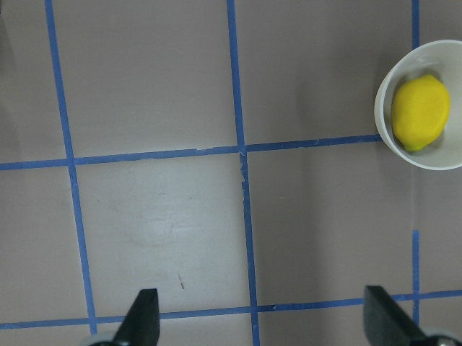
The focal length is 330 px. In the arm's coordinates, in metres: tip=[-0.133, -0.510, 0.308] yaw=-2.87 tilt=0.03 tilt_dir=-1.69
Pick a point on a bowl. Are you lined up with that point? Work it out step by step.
Bowl: pixel (384, 126)
Spot straight below the gripper: (241, 195)
Gap right in the picture ≈ 0.175 m
Gap up in the picture ≈ 0.090 m
Picture right, in the arm's axes = (cos(yaw), sin(yaw)) = (cos(-2.87), sin(-2.87)) = (-0.963, -0.268)
Picture up, in the arm's axes = (-sin(yaw), cos(yaw)) = (0.268, -0.963)
Move = gap right × picture right + gap up × picture up = 0.175 × (-0.963, -0.268) + 0.090 × (0.268, -0.963) = (-0.144, -0.134) m
Goal = tip + move = (-0.133, -0.510) + (-0.144, -0.134) = (-0.277, -0.644) m
Length of the move = √((-0.144)² + (-0.134)²) = 0.197 m
Lined up (within 0.02 m)? 0.197 ≥ 0.02, so no
